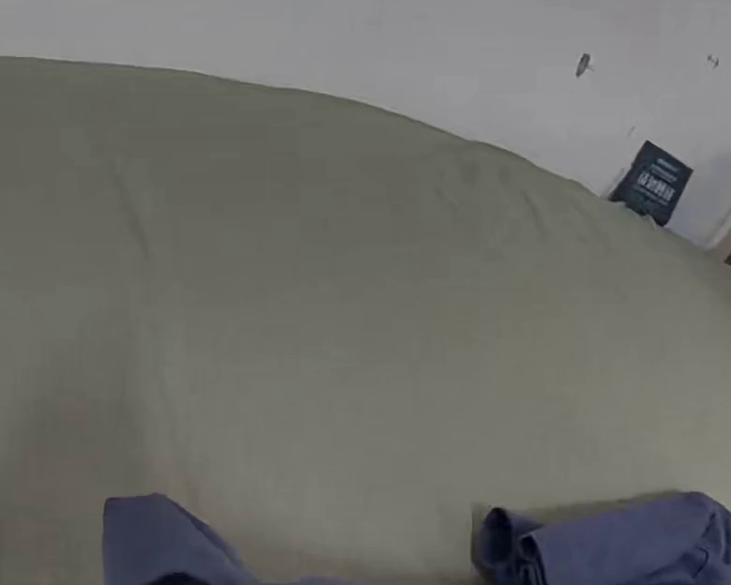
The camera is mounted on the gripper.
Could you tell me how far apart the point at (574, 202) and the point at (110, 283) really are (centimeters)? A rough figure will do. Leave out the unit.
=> 70
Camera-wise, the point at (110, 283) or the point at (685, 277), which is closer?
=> point at (110, 283)
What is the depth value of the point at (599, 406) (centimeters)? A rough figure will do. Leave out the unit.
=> 39
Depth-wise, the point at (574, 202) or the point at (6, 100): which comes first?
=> point at (6, 100)
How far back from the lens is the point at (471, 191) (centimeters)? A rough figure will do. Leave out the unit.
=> 61
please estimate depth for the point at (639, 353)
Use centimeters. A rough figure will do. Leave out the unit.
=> 49
